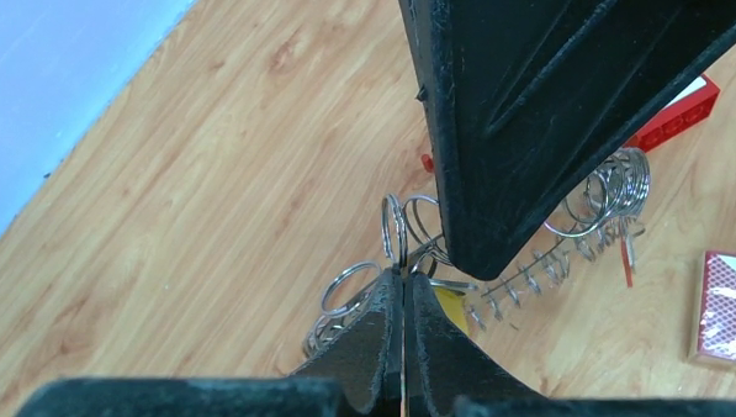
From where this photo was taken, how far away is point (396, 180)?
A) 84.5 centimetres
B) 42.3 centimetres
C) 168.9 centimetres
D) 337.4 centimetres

B) 42.3 centimetres

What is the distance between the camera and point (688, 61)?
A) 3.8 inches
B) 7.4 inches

A) 3.8 inches

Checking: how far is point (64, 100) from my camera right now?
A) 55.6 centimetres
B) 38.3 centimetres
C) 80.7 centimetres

A) 55.6 centimetres

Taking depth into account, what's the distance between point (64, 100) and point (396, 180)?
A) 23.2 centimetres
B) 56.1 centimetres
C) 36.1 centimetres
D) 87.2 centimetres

C) 36.1 centimetres

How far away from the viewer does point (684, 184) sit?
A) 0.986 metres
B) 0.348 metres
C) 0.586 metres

B) 0.348 metres

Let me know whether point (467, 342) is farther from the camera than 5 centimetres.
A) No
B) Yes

B) Yes

